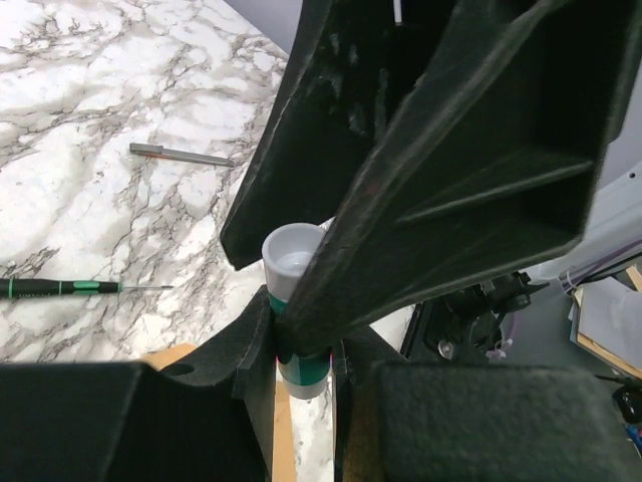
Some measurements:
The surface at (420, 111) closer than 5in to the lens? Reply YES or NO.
YES
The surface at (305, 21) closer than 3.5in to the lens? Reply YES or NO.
NO
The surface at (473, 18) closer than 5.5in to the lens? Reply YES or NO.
YES
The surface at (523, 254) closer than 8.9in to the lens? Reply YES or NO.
YES
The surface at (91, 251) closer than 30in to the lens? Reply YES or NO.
YES
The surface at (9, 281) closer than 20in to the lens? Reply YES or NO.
YES
